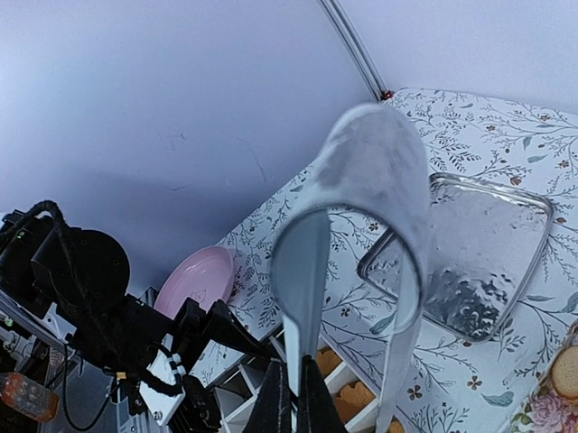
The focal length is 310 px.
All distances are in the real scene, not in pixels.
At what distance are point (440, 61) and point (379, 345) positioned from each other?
0.512 metres

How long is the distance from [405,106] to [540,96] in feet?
0.921

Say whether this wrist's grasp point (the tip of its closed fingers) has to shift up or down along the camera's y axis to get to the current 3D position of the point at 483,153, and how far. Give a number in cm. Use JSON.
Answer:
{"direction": "up", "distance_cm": 13.8}

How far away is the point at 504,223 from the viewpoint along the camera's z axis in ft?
0.934

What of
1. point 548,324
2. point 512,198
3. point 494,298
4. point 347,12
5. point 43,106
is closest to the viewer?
point 548,324

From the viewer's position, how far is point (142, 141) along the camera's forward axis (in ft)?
1.798

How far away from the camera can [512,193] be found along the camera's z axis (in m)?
0.299

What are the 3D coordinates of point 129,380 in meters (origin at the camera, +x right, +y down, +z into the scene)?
(-0.287, 0.296, 0.444)

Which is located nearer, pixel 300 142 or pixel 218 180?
pixel 218 180

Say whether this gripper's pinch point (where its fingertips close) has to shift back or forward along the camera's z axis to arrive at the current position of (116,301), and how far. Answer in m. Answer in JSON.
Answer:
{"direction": "forward", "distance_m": 0.082}

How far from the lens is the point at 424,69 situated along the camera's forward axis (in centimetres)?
54.2

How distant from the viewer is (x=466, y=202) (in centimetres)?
33.6

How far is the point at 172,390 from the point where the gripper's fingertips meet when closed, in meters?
0.135

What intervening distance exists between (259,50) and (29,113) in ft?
1.603

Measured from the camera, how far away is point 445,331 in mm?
252

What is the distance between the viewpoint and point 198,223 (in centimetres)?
65.7

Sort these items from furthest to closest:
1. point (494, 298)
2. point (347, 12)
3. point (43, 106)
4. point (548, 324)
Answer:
point (347, 12)
point (43, 106)
point (494, 298)
point (548, 324)

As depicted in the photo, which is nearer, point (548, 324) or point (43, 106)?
point (548, 324)

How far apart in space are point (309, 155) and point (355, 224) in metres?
0.323

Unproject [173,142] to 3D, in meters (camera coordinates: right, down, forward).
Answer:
(-0.233, -0.146, 0.576)

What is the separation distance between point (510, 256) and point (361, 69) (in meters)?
0.582

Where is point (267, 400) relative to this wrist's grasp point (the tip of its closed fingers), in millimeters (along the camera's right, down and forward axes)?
(-7, -5, -25)

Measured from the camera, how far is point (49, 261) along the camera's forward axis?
156 millimetres

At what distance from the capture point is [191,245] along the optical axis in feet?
2.190

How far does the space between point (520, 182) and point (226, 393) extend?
420 mm

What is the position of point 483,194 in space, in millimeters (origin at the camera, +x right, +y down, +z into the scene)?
(237, -25, 327)

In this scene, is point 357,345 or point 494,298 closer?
point 494,298
